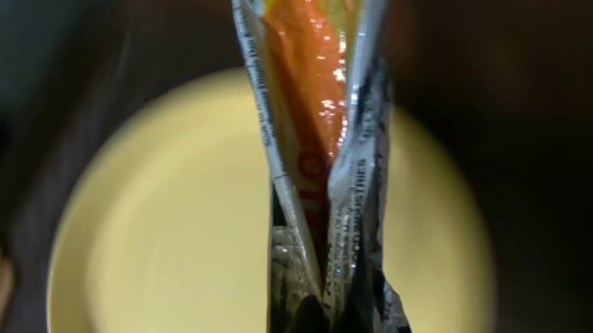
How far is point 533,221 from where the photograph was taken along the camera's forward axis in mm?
206

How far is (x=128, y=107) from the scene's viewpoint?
0.233 metres

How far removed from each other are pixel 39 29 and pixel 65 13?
0.056 ft

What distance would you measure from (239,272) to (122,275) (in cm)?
5.4

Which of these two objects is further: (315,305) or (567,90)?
(567,90)

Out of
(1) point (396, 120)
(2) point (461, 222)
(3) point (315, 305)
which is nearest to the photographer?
(3) point (315, 305)

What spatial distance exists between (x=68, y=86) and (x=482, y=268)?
22.2 cm

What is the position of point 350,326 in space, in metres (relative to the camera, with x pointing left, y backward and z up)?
(-0.009, -0.074, -0.027)

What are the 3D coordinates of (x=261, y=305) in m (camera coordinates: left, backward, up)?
(0.016, -0.206, -0.064)

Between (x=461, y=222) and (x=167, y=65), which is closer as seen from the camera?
(x=461, y=222)

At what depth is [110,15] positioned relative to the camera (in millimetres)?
244

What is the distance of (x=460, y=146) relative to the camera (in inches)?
8.48

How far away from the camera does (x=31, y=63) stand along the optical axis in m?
0.224

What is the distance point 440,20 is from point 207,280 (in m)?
0.175

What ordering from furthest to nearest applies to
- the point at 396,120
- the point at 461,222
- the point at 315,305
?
the point at 396,120, the point at 461,222, the point at 315,305

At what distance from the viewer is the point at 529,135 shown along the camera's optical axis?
0.703ft

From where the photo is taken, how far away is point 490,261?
20.4 cm

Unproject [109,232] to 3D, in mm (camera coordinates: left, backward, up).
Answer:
(87, -214, -31)

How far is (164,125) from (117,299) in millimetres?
83

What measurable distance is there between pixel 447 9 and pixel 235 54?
11.3 centimetres

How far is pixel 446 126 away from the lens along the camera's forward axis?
8.58 inches

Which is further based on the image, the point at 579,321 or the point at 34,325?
the point at 34,325

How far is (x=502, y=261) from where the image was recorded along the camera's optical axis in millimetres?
203
